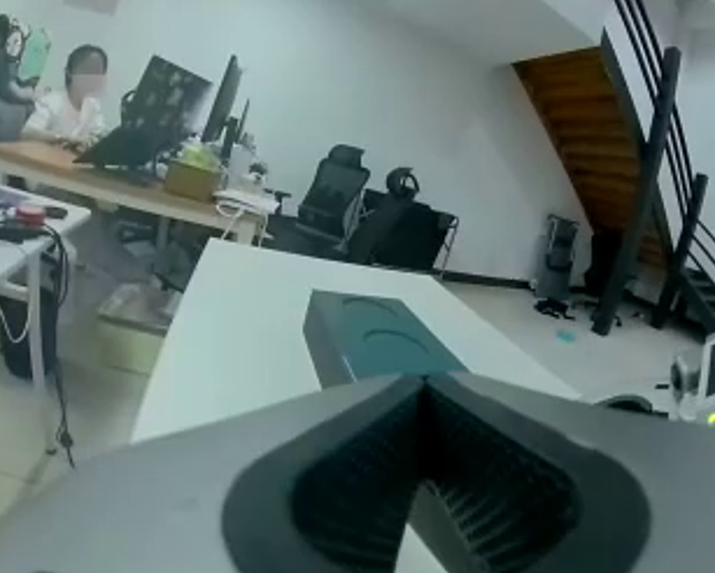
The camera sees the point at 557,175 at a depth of 4.90m.
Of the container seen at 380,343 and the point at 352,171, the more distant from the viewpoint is the point at 352,171.
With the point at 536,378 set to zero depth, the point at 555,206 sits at 4.48m.
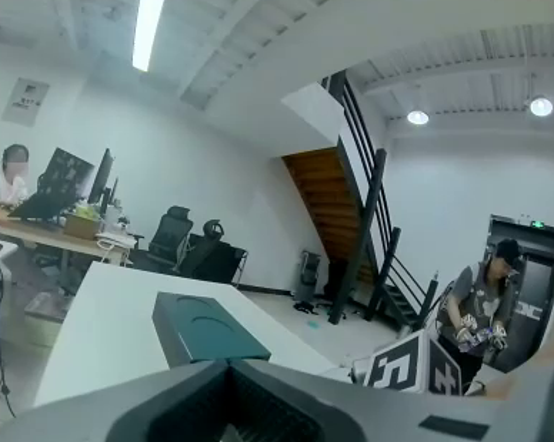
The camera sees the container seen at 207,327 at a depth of 0.38m.
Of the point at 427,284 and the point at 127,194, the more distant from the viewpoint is the point at 427,284.
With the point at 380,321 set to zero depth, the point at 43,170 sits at -3.84m.
